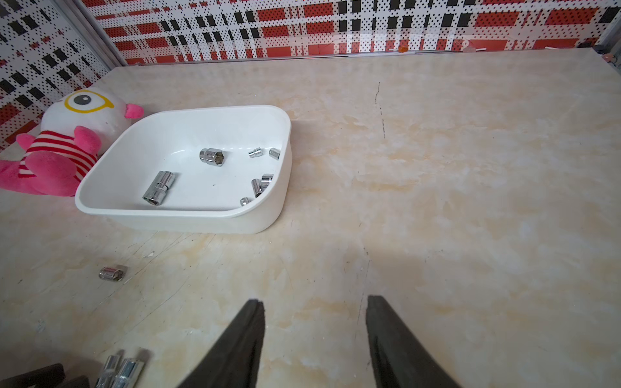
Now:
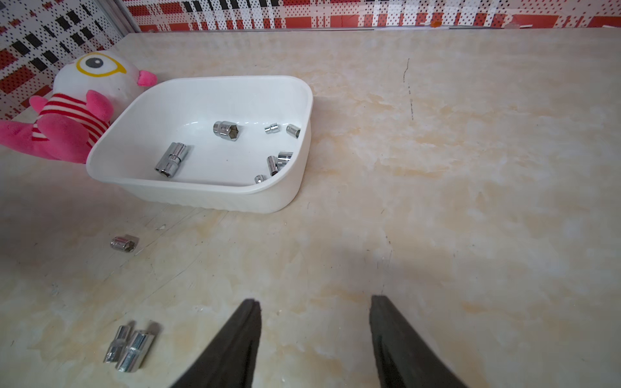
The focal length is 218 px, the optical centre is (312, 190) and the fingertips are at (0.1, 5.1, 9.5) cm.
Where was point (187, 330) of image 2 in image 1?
[177, 354]
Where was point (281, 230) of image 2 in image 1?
[267, 249]
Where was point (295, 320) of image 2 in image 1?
[281, 335]
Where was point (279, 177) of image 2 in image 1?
[263, 198]
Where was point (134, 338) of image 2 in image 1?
[124, 366]
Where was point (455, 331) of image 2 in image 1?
[428, 332]
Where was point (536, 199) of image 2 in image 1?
[495, 204]
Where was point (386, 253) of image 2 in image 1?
[364, 263]
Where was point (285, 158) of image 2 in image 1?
[268, 180]
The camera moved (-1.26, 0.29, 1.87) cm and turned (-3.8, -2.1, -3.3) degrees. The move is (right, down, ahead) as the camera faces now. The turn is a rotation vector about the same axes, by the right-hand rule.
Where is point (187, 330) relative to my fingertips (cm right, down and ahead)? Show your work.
In image 1: (177, 354)
Lens distortion: small
Without the rotation = (177, 354) rotated by (3.8, 2.1, 3.3) degrees = (185, 322)
Shift in y = 322 − 330 = -8 px, too small to triangulate
Depth ≈ 20.0 cm
Right of the camera ≈ -11.5 cm
Down from the camera ≈ 12.0 cm
Offset = (right, down, depth) − fingertips = (-11.5, 12.0, 20.0) − (0.1, 5.1, 9.5) = (-11.6, 6.9, 10.5) cm
Between the fingers? no
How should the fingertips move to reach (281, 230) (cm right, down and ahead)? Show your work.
In image 1: (267, 249)
Lens distortion: small
Without the rotation = (267, 249) rotated by (3.8, 2.1, 3.3) degrees = (273, 231)
Shift in x = 273 − 281 = -8 px, too small to triangulate
Depth ≈ 24.1 cm
Right of the camera ≈ -3.4 cm
Down from the camera ≈ 4.1 cm
Offset = (right, down, depth) − fingertips = (-3.4, 4.1, 24.1) − (0.1, 5.1, 9.5) = (-3.5, -1.0, 14.6) cm
Between the fingers? no
